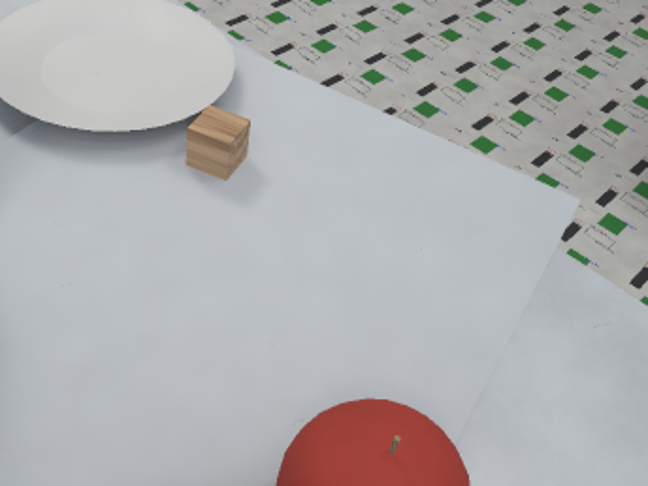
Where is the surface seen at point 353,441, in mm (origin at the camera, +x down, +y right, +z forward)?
(79, 12, 311)

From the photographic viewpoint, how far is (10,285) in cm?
43.3

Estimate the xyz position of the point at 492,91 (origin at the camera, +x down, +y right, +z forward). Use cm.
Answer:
(-37.7, 42.0, 198.4)

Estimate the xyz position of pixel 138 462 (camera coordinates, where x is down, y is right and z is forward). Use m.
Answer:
(0.106, -0.089, 0.370)

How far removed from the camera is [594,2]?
7.912 ft

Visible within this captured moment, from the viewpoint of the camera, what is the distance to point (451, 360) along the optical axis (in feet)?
1.457

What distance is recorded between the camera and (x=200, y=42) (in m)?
0.613

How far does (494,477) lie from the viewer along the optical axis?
1.300 feet

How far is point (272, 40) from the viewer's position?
1.999 m

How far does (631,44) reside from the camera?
7.422ft

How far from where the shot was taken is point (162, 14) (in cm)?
63.1

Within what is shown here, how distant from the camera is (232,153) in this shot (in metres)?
0.513
